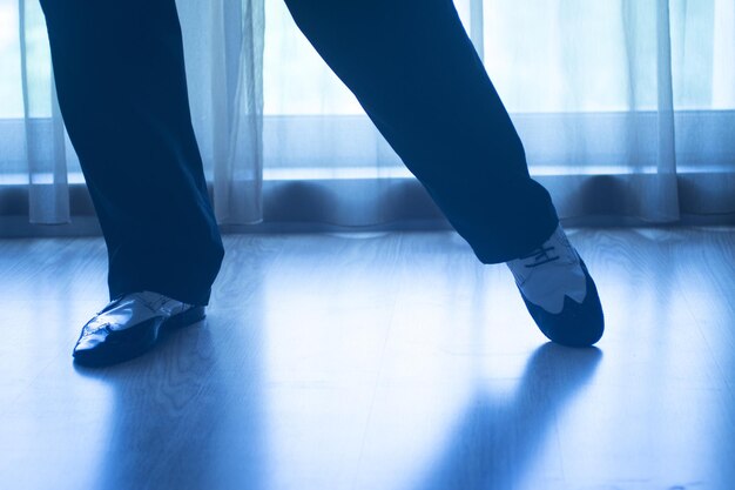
Which one is more distant from the lens: the point at 728,87 or the shoe toe at 572,319? point at 728,87
What's the depth of the shoe sole at 135,340 in this frame, in feet? 10
Estimate depth: the point at 450,140. Measure in feet. 9
Checking: how far is the point at 334,339 from my camera right now, in feet? 10
Work out how far the point at 318,313 is from the camera's viewpoint. Measure in feet. 10
Find the distance between the point at 450,140 and the shoe toe at 572,319. Measure in feet. 1
